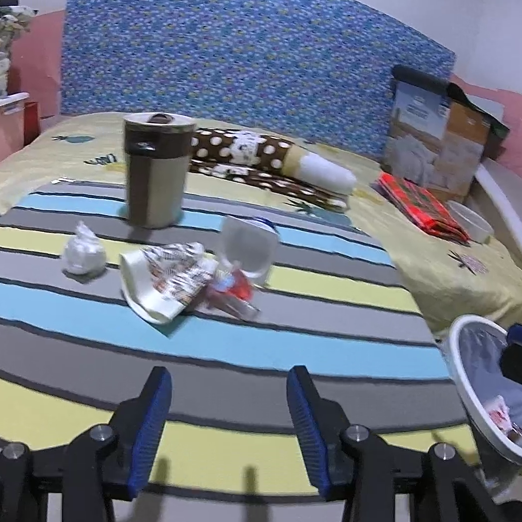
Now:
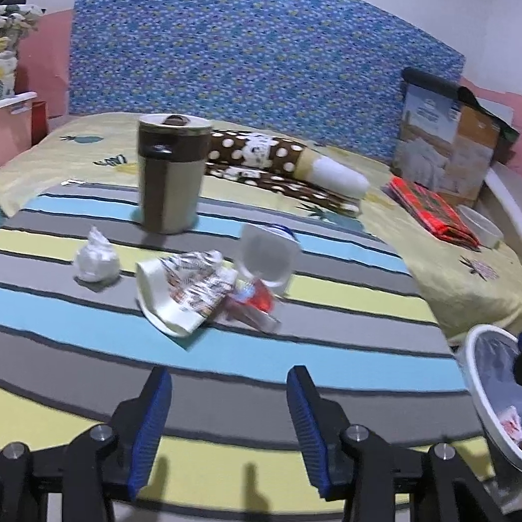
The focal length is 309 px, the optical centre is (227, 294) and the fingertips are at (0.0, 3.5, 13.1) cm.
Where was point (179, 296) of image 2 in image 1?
[162, 286]
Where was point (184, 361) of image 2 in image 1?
[166, 347]
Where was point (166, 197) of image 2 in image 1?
[151, 193]
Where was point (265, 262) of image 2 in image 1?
[246, 254]
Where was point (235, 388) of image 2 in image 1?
[215, 372]
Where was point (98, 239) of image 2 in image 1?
[84, 233]
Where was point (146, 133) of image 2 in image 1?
[131, 132]
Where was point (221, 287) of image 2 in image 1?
[202, 277]
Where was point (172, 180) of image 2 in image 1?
[156, 177]
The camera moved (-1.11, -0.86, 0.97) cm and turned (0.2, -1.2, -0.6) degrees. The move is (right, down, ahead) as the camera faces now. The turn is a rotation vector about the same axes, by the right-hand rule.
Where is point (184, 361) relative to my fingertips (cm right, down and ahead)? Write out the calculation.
Same point in image 1: (166, 347)
Lens distortion: small
With the camera's turn undone = (166, 347) rotated by (-0.2, 1.2, 0.6) degrees = (172, 347)
Disparity in y = 347 - 361 = -14 px
Pixels from centre = 347 - 294 = 53 px
Depth = (focal length * move down - pixels from centre * move ahead) / disparity = (309 * (-0.86) - 53 * 0.97) / (-14) = (-265.74 - 51.41) / (-14) = -317.15 / (-14) = 22.7 cm
Right of the camera = (x - centre x) * depth / focal length = (184 - 227) * 22.7 / 309 = -3.2 cm
Down from the camera = (y - centre y) * depth / focal length = (361 - 294) * 22.7 / 309 = 4.9 cm
Offset = (right, down, depth) - fingertips = (-3.2, 4.9, 22.7) - (0.0, 3.5, 13.1) = (-3.2, 1.4, 9.6) cm
Between the fingers? no
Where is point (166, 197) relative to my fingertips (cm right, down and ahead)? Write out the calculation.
Same point in image 1: (151, 193)
Lens distortion: small
With the camera's turn undone = (151, 193) rotated by (-0.2, 1.2, 0.6) degrees = (159, 194)
Disparity in x = 159 - 166 = -7 px, too small to triangulate
Depth by eye ≈ 32.5 cm
Right of the camera ≈ -6.8 cm
Down from the camera ≈ -10.8 cm
Offset = (right, down, depth) - fingertips = (-6.8, -10.8, 32.5) - (0.0, 3.5, 13.1) = (-6.8, -14.3, 19.4) cm
Between the fingers? no
